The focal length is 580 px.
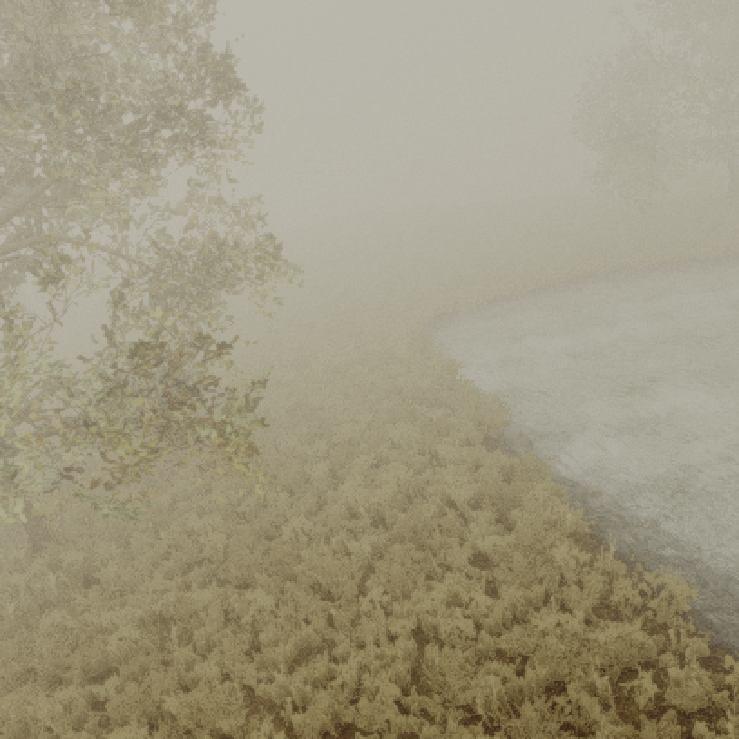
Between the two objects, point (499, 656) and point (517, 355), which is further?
point (517, 355)

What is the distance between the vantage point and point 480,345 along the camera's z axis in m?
18.4

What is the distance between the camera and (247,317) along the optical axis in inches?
978

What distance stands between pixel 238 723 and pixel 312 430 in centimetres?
746

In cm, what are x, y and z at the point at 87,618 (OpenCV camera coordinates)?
(-439, 388, 855)

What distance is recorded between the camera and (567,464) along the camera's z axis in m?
11.2

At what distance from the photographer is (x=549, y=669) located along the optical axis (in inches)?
260

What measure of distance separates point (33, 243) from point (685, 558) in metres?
11.5

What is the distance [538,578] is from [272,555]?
403 cm

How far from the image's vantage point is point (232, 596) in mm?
8727

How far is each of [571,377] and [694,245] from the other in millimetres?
11796

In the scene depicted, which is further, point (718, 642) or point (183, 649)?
point (183, 649)

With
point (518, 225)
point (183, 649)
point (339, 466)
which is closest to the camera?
point (183, 649)

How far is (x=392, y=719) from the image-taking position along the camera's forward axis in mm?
6269

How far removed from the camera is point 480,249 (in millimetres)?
29210

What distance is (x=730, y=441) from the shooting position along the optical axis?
11358 millimetres

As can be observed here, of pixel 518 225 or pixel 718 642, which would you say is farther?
pixel 518 225

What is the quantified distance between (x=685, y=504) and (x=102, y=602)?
9680 millimetres

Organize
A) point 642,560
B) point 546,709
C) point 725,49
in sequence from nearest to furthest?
point 546,709, point 642,560, point 725,49

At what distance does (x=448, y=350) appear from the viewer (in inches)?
722

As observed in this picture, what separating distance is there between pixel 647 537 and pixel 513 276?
16.3m

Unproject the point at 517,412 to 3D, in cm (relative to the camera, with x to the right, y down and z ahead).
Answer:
(342, 104, 1371)
